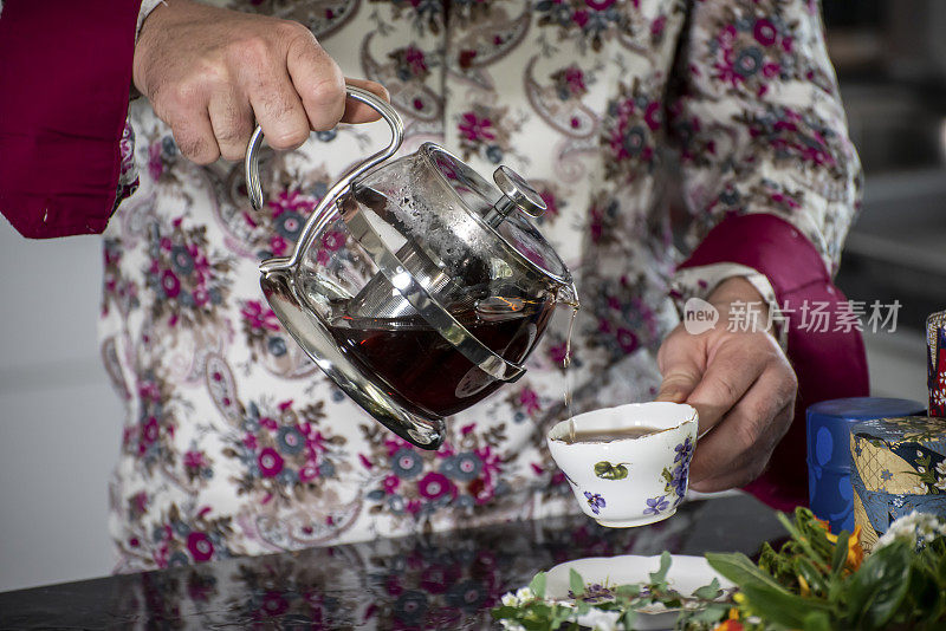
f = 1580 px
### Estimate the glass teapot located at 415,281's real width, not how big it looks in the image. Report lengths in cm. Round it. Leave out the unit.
18

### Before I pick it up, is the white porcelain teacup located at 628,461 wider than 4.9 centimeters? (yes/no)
Yes

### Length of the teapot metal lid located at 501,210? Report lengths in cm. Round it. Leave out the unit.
10

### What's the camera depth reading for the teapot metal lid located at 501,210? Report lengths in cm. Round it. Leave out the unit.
83

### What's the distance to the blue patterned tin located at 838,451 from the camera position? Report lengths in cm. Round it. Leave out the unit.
92

